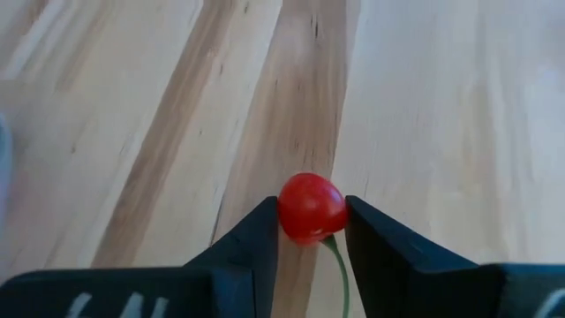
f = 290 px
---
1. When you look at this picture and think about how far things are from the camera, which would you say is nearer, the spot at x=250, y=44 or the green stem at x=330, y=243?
The green stem at x=330, y=243
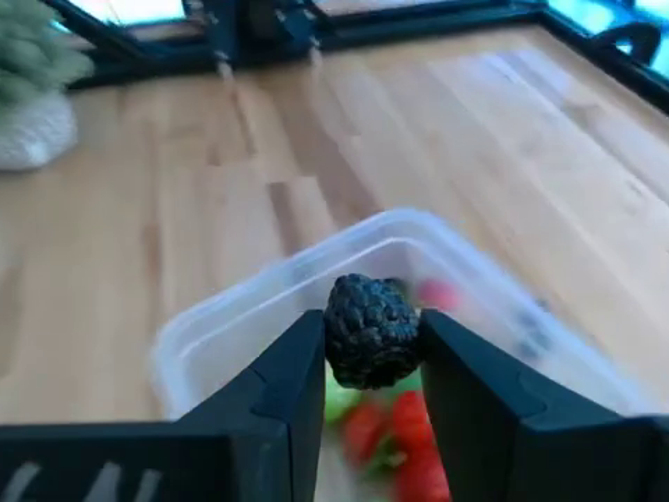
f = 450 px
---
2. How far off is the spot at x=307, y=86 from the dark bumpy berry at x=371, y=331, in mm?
443 millimetres
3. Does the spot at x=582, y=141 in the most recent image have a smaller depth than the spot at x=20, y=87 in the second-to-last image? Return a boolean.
False
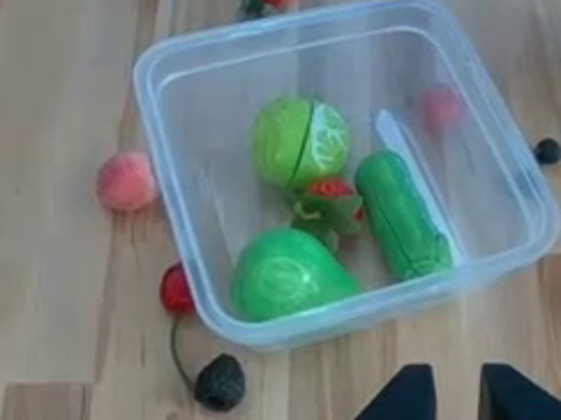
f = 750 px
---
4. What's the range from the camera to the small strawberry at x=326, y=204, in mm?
395 millimetres
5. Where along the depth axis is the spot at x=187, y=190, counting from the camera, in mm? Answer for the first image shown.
122 millimetres
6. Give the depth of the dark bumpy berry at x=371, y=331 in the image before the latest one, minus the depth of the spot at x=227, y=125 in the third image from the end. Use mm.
-34 millimetres
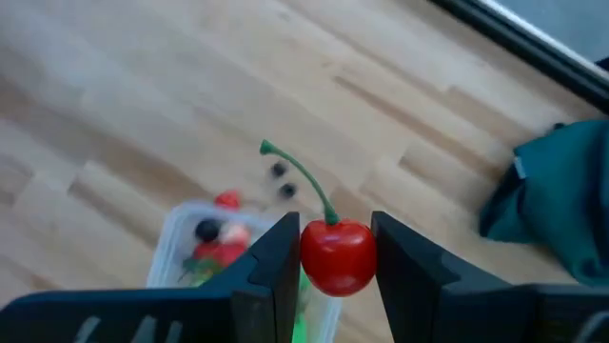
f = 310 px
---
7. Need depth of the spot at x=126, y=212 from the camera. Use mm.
331 millimetres
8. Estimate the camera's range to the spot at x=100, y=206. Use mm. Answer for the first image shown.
119 millimetres
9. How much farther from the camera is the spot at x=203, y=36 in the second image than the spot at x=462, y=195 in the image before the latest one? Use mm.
142 millimetres
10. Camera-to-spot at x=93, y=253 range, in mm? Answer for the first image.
113 millimetres
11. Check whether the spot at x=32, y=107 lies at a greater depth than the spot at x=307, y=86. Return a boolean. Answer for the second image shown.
False
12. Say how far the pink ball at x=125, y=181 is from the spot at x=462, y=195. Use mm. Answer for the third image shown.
183 millimetres
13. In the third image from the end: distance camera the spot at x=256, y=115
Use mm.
455 millimetres
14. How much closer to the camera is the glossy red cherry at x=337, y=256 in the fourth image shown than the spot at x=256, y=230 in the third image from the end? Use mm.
255 millimetres
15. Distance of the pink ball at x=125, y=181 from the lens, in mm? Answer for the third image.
411 millimetres
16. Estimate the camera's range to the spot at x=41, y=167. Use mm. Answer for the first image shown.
125 millimetres
